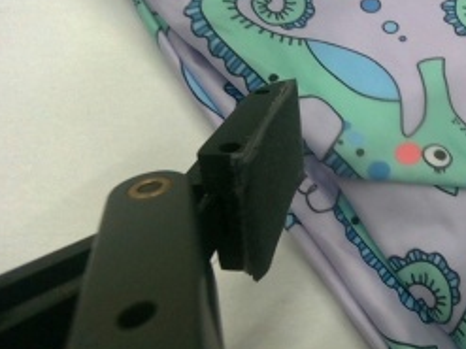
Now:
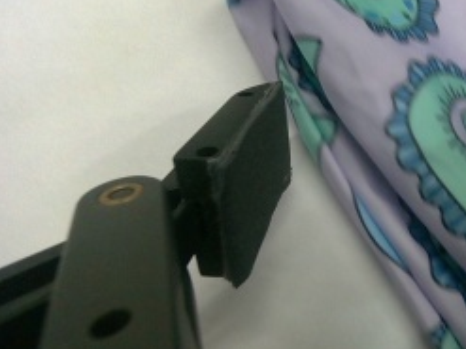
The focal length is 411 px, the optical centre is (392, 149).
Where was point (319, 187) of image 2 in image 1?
[165, 84]
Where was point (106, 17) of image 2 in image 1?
out of view
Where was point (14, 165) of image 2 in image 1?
out of view
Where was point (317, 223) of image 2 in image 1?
[164, 109]
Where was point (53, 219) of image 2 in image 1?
out of view
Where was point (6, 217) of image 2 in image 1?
out of view
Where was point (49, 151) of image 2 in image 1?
out of view
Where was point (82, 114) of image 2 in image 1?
out of view
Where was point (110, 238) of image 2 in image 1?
on the gripper
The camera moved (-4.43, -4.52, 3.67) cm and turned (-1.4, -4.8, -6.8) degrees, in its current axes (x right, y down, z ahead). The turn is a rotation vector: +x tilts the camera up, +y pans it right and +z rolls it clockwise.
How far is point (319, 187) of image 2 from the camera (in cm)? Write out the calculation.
Match in image 1: (165, 84)
Lens distortion: small
With the camera's turn undone = (165, 84) rotated by (1.4, 4.8, 6.8) degrees = (216, 53)
Parallax in y = 53 - 187 = -134 px
Pixels from centre = 53 - 149 = -96 px
Depth = (focal length · move down - pixels from centre · move ahead) / parallax = (411 · (-4.52) - (-96) · 3.67) / (-134) = (-1857.72 - (-352.32)) / (-134) = -1505.4 / (-134) = 11.2 cm
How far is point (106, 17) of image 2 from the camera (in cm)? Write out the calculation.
Match in image 1: out of view, so can't triangulate
Estimated depth ≈ 11.8 cm
